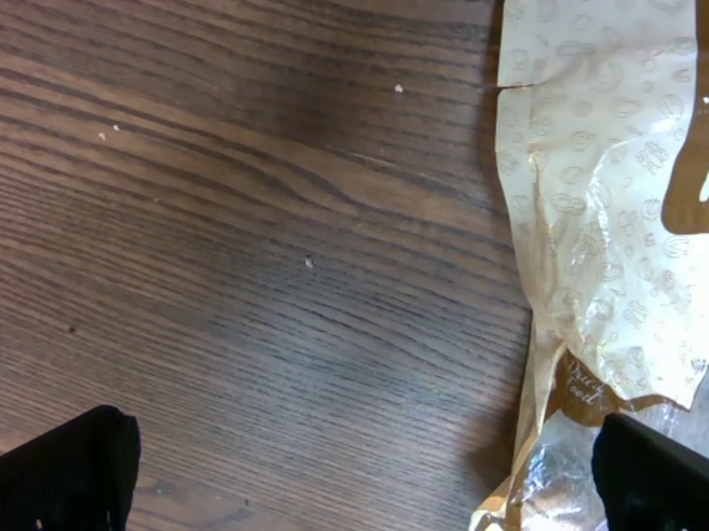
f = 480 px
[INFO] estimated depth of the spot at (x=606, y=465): 91 mm
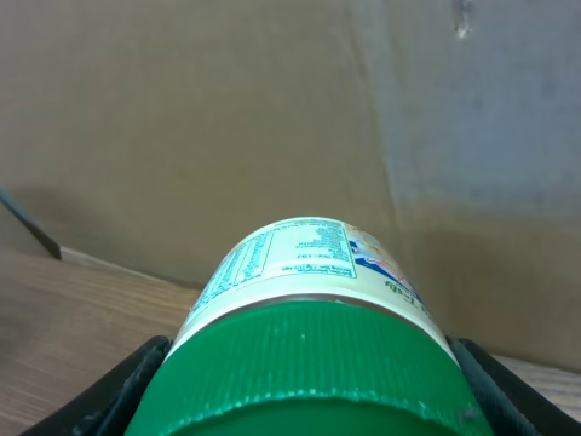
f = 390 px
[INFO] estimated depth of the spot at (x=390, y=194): 229 mm
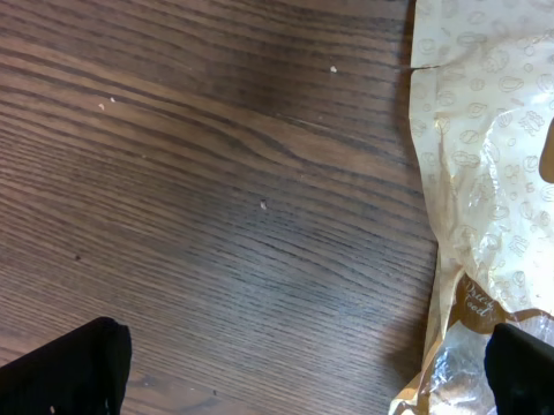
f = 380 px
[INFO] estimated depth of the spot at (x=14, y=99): 174 mm
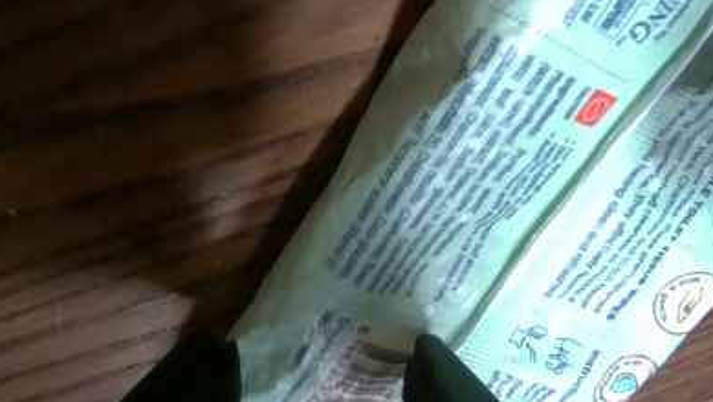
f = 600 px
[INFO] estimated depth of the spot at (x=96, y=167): 90 mm
